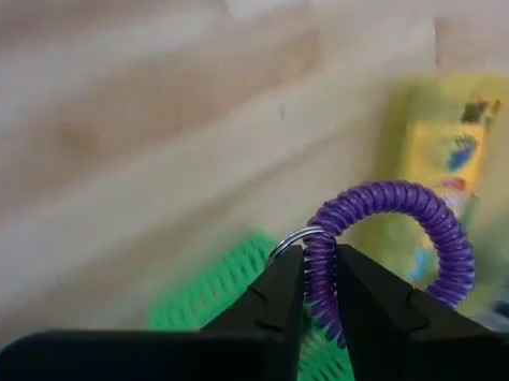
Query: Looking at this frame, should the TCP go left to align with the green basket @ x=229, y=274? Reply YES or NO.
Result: YES
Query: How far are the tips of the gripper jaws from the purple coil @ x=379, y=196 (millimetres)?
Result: 27
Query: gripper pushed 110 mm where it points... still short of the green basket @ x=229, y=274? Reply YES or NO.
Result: NO
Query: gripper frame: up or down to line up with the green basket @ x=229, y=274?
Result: down
